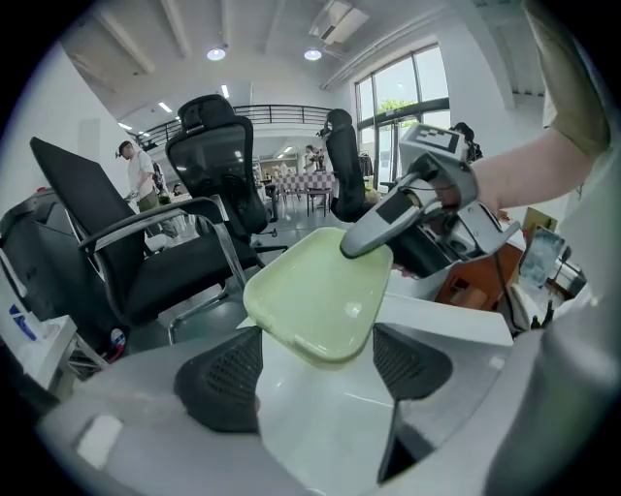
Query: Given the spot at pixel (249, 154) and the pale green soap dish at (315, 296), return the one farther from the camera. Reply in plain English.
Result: From the camera's viewpoint, the farther of the spot at pixel (249, 154) and the pale green soap dish at (315, 296) is the spot at pixel (249, 154).
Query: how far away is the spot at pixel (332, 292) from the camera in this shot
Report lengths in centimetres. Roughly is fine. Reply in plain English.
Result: The spot at pixel (332, 292) has a depth from the camera of 11 cm.
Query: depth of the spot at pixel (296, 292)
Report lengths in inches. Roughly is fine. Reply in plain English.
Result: Looking through the camera, the spot at pixel (296, 292) is about 4 in away.
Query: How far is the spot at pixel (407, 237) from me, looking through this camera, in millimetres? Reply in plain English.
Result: The distance from the camera to the spot at pixel (407, 237) is 145 mm.
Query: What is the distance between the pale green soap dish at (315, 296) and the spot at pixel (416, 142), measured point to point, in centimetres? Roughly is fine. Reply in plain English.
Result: The distance separating the pale green soap dish at (315, 296) and the spot at pixel (416, 142) is roughly 17 cm.
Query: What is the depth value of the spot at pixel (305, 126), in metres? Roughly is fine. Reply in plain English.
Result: In camera coordinates, the spot at pixel (305, 126) has a depth of 4.37 m.
